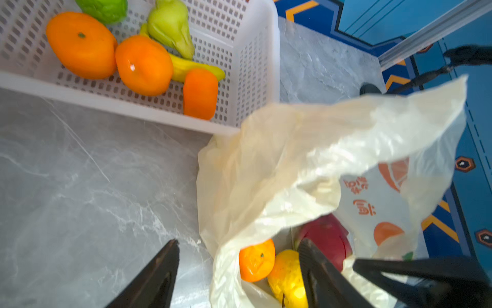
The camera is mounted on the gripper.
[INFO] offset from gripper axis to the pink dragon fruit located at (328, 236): 15 centimetres right, 17 centimetres down.
